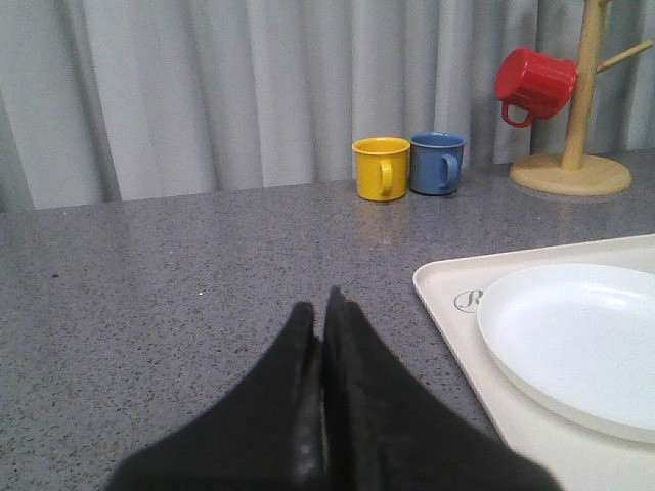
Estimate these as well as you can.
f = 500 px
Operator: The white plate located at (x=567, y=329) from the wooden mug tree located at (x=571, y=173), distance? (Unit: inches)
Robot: Looks like 14.3 inches.
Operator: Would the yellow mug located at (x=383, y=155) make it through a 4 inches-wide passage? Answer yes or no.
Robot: yes
